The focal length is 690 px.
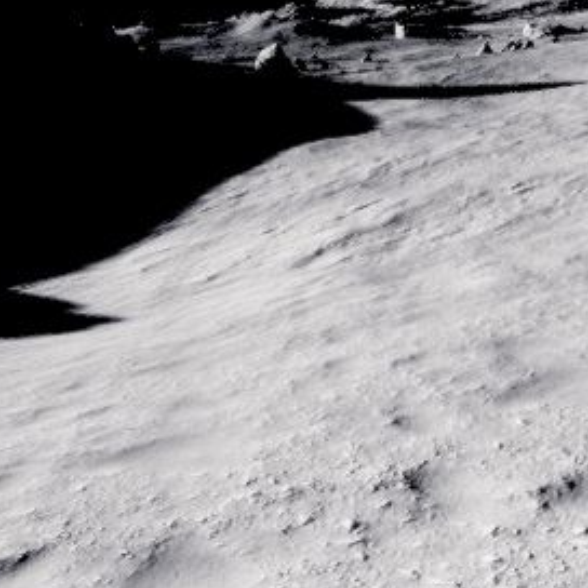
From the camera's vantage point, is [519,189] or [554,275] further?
[519,189]

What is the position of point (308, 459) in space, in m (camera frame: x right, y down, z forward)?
(0.12, 1.54, 6.31)

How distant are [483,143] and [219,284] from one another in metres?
19.0

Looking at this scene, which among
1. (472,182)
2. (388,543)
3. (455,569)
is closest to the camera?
(455,569)

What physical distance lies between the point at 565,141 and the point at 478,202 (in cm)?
935

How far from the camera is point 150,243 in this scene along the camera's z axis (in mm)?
28799

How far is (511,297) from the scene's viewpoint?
11751 mm

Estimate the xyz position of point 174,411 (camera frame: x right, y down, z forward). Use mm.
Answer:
(-1514, 1479, 8468)

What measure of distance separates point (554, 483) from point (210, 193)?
32.4 metres

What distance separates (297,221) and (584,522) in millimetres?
22774

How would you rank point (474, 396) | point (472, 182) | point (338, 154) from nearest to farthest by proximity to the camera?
point (474, 396), point (472, 182), point (338, 154)

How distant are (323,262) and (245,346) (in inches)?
318

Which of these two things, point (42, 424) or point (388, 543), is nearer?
point (388, 543)

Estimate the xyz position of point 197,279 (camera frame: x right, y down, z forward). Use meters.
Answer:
(-2.97, -0.34, 21.23)

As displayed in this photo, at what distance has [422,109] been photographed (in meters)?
58.5

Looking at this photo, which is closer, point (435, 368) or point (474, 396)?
point (474, 396)

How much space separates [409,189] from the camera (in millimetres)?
27699

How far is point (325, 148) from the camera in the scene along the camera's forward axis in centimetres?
4429

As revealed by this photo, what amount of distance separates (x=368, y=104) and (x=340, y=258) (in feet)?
154

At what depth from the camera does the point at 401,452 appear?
20.2 ft

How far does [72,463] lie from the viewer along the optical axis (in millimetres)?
6862

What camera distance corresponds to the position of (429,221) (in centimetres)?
2160

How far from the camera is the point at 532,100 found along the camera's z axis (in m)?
52.6
